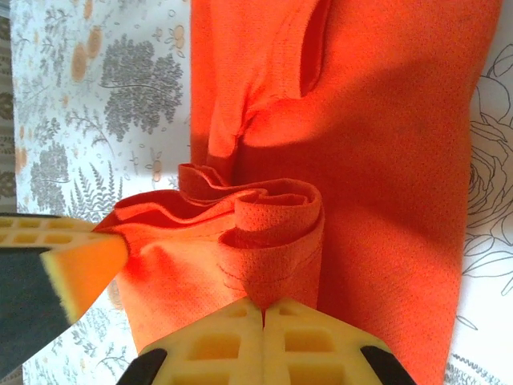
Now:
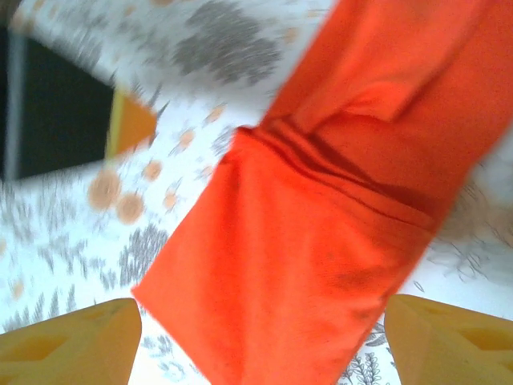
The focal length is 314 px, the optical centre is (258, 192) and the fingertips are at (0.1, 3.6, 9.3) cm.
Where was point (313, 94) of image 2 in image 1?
[213, 111]
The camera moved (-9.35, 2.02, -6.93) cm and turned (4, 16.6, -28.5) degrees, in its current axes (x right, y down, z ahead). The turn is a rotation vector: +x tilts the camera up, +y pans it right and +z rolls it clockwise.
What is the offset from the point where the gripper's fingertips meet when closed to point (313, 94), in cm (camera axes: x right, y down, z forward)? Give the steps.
In image 1: (213, 111)
Lens distortion: small
Without the rotation = (213, 111) rotated by (-4, -16.6, 28.5) degrees = (162, 94)
Parallax in x = 162 - 313 = -151 px
Pixels from centre = 162 - 258 = -96 px
Depth = (focal length · move right - pixels from centre · move ahead) / parallax = (314 · (-9.35) - (-96) · (-6.93)) / (-151) = (-2935.9 - 665.28) / (-151) = -3601.18 / (-151) = 23.8 cm
Right of the camera = (x - centre x) · depth / focal length = (313 - 258) · 23.8 / 314 = 4.2 cm
Down from the camera = (y - centre y) · depth / focal length = (94 - 192) · 23.8 / 314 = -7.4 cm
From the fingertips = (right, down, depth) - fingertips = (4.2, -7.4, 23.8) - (0.1, 3.6, 9.3) = (4.1, -11.0, 14.5) cm
Is that point where the fingertips would close? no
